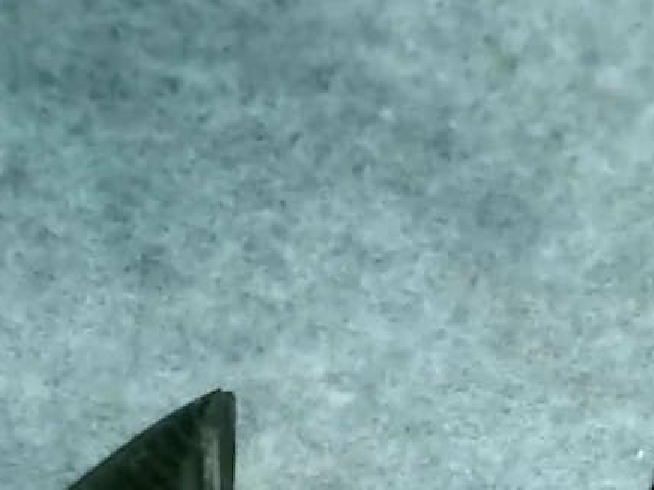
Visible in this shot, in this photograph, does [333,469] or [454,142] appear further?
[333,469]

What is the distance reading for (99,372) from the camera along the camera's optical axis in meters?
0.143

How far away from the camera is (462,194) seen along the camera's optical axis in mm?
136

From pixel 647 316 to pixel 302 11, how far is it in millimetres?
94

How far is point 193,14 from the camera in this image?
4.85 inches

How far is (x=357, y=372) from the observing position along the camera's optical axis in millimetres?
147

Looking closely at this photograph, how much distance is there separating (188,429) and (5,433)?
65 mm

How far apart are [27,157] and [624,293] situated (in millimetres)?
123

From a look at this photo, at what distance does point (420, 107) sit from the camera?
0.130 metres

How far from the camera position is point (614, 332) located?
147 millimetres

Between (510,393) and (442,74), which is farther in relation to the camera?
(510,393)

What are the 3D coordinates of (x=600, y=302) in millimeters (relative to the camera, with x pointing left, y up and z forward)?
(-57, -12, 145)

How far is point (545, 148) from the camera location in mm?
134

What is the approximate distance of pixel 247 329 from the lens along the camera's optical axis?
0.142m

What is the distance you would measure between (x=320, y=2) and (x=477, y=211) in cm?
5.0

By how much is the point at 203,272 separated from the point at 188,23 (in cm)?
4.8

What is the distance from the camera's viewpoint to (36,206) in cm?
13.2

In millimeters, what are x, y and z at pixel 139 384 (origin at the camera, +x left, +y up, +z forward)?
(41, -30, 145)

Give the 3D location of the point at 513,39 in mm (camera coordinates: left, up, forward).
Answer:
(-34, 37, 128)

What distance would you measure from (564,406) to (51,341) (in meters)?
0.113
